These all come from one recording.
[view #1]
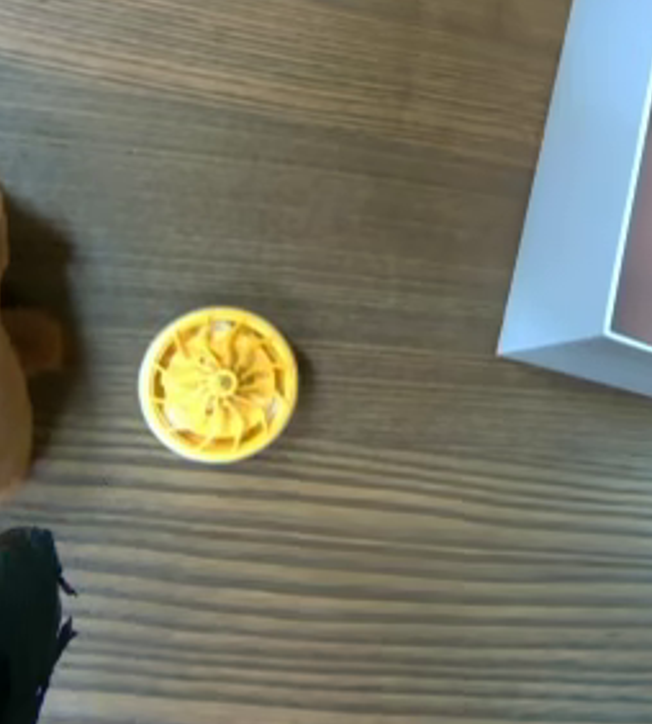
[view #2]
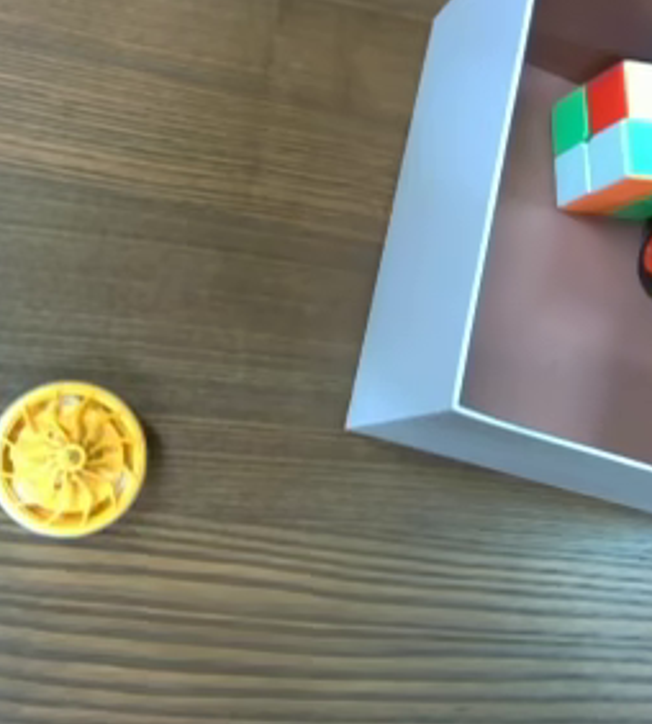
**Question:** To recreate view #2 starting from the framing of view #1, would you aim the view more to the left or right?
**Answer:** right

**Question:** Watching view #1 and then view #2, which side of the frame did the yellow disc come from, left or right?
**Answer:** right

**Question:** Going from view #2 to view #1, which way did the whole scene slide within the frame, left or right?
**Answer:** right

